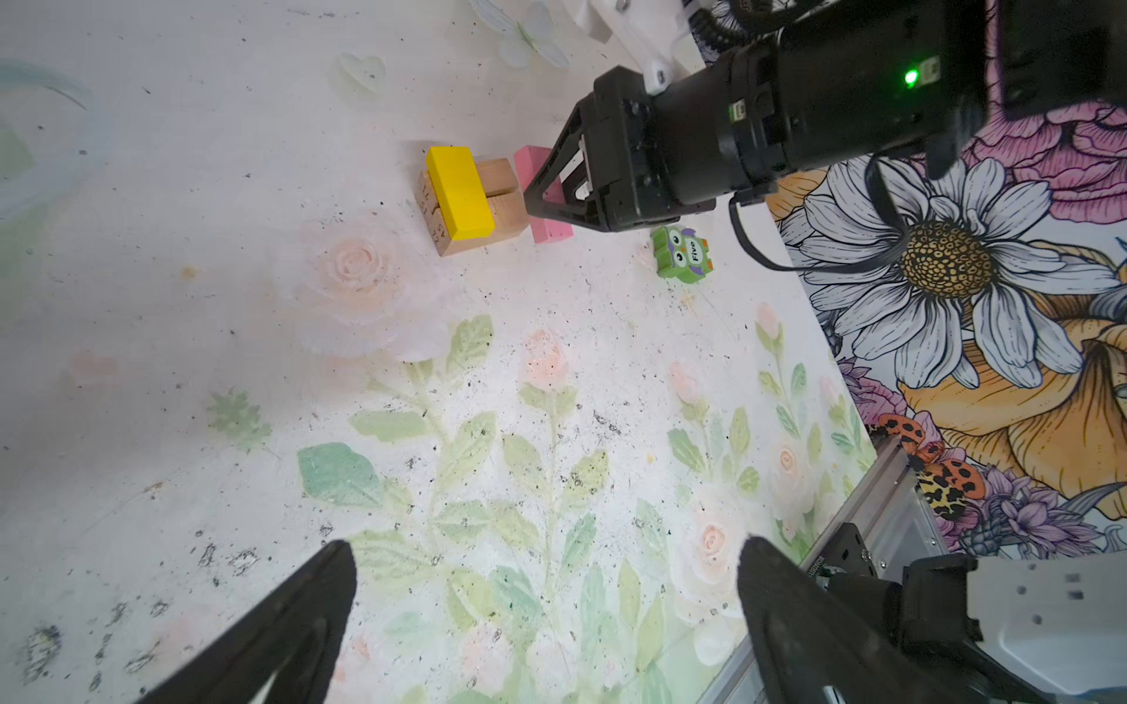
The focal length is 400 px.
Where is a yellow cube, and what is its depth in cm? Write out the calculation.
Location: (455, 179)
Edge pixels: (445, 146), (475, 238)
Size in pixels = √((475 − 445)² + (238 − 146)²) = 97 px
Real size ≈ 6.5 cm
Distance from the camera = focal length × real size ÷ size in pixels = 400 × 6.5 ÷ 97 = 26.8 cm
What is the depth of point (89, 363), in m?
0.196
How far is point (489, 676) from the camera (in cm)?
24.6
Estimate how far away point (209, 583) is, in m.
0.196
